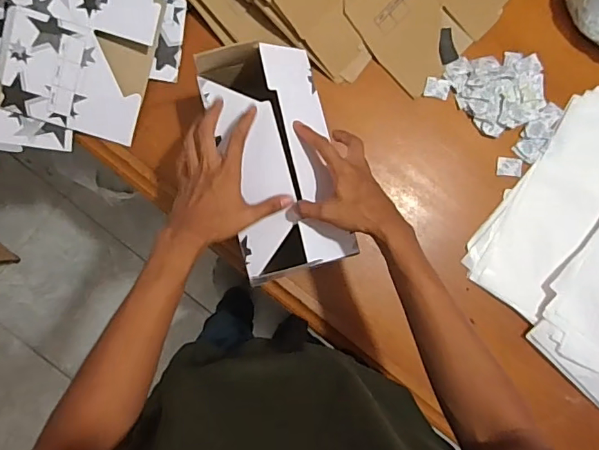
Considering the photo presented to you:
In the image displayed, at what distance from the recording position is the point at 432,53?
2.497 ft

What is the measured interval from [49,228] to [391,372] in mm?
1176

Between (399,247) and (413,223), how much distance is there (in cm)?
25.0

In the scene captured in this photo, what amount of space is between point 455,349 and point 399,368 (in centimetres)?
26.3

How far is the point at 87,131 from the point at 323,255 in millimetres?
407

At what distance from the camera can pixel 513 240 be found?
2.470 feet

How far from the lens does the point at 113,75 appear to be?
69.9cm

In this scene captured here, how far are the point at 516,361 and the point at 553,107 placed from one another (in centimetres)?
40.5

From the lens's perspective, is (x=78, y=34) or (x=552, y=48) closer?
(x=78, y=34)

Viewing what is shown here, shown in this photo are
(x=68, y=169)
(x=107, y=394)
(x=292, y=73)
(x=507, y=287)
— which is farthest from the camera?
(x=68, y=169)

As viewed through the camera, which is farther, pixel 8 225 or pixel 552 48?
pixel 8 225

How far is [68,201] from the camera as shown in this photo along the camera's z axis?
145.4 cm

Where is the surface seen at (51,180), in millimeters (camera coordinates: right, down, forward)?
(-739, -131, 1437)

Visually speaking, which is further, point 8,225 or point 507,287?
point 8,225

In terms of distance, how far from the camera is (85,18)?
672mm

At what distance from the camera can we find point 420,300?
1.645 feet

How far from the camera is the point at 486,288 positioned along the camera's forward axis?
2.453ft

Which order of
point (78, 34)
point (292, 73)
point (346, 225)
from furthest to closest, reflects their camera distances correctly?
1. point (78, 34)
2. point (292, 73)
3. point (346, 225)

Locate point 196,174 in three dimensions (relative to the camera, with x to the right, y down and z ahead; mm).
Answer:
(-121, -59, 563)

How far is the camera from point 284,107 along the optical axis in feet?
1.947

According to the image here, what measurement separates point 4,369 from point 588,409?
1526 mm

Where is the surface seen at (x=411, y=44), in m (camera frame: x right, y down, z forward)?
(0.175, -0.283, 0.756)

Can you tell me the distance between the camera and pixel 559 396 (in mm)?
747
